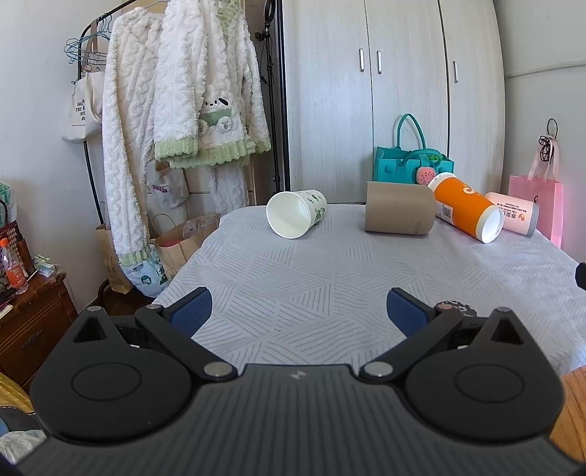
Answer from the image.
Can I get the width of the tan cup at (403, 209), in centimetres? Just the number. 7.2
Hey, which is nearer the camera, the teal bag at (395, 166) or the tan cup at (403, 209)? tan cup
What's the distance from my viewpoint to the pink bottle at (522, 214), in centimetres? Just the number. 34.8
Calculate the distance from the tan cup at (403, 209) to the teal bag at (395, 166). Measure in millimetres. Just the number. 568
